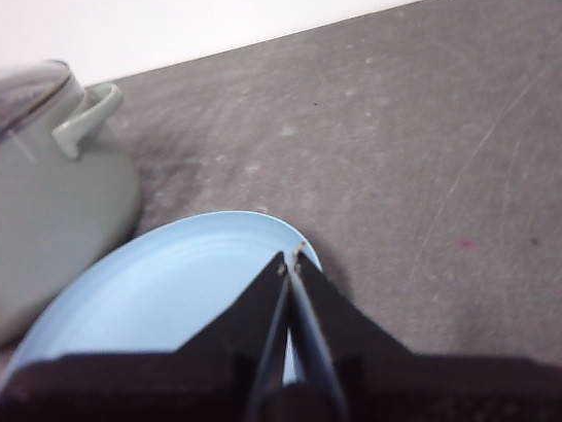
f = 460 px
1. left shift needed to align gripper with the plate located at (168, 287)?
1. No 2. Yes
2.
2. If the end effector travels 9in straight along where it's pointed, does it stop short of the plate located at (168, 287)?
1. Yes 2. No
2.
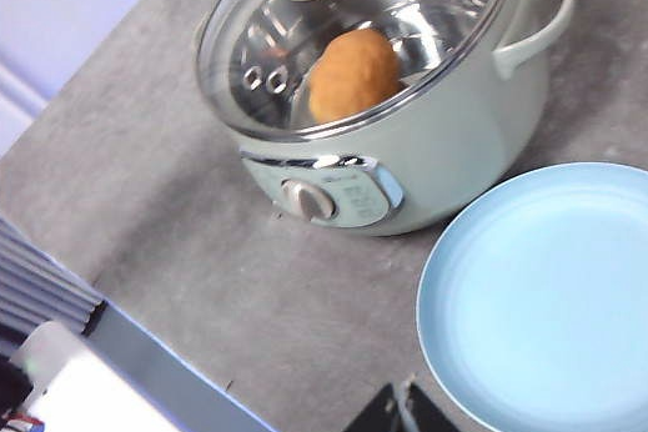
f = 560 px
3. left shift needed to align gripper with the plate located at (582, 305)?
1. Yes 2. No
2.
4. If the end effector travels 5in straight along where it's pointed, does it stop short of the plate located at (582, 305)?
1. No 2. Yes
2.
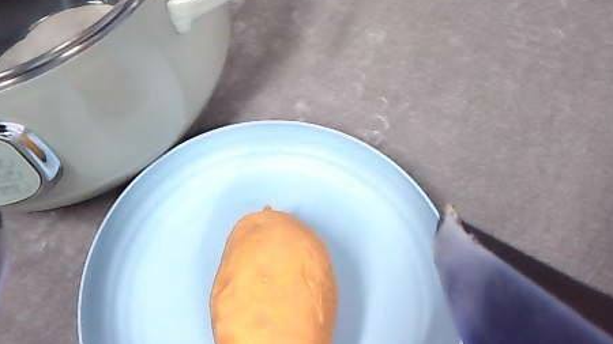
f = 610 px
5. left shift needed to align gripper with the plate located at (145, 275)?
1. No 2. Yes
2.
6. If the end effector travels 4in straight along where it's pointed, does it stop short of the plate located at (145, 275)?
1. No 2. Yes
2.
